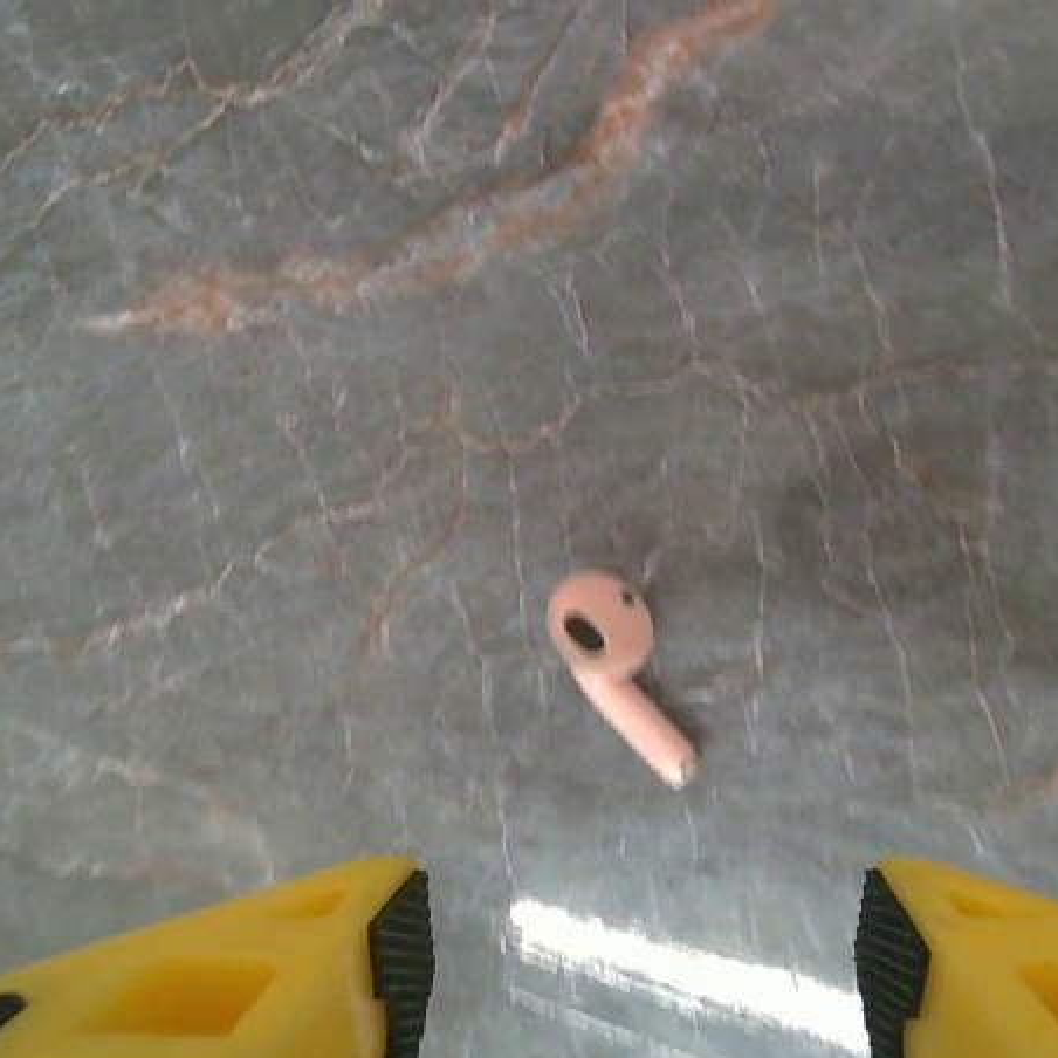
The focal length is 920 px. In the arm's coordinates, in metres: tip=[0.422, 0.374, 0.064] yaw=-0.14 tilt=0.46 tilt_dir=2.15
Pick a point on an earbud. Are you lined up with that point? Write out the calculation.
Earbud: pixel (598, 619)
Going straight down, the gripper lands at: (733, 766)
Gap right in the image: about -0.014 m
Gap up in the image: about 0.023 m
Image right, in the arm's axes = (cos(yaw), sin(yaw)) = (cos(-0.14), sin(-0.14)) = (0.990, -0.140)
Image up, in the arm's axes = (-sin(yaw), cos(yaw)) = (0.140, 0.990)
Move = gap right * image right + gap up * image up = -0.014 * (0.990, -0.140) + 0.023 * (0.140, 0.990) = (-0.011, 0.025) m
New position = tip + move = (0.422, 0.374) + (-0.011, 0.025) = (0.411, 0.399) m
Distance to move = sqrt((-0.011)^2 + 0.025^2) = 0.027 m
Lined up (within 0.02 m)? 0.027 >= 0.02, so no
